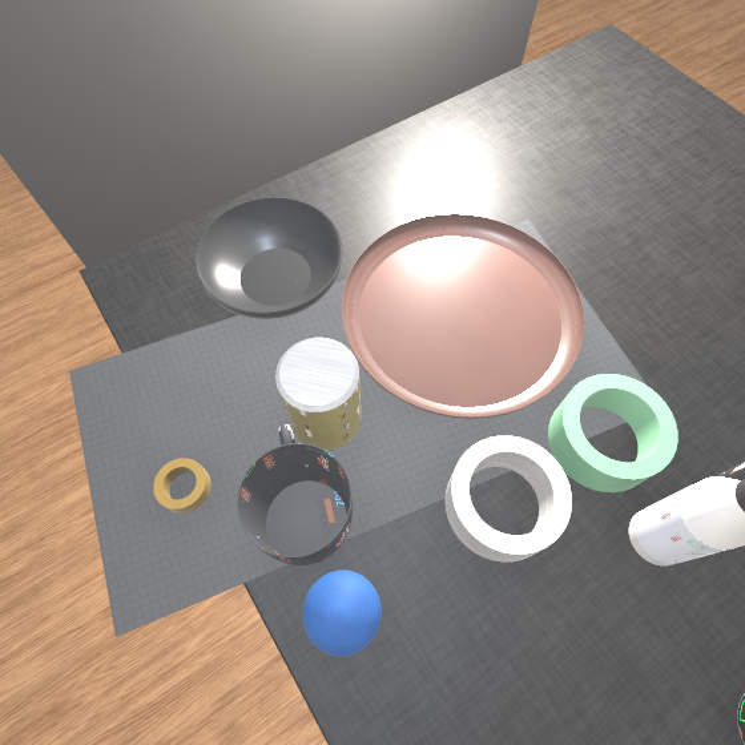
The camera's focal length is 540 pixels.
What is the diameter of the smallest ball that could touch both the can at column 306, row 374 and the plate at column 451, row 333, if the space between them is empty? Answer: approximately 24 mm
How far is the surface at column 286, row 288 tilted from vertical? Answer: approximately 90 degrees
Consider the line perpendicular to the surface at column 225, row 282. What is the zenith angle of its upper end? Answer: approximately 34 degrees
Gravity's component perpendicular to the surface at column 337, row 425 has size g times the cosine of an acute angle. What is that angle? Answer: approximately 90 degrees
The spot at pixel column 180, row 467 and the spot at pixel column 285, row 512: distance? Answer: approximately 113 mm
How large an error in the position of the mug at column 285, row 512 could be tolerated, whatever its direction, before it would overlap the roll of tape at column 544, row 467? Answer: approximately 90 mm
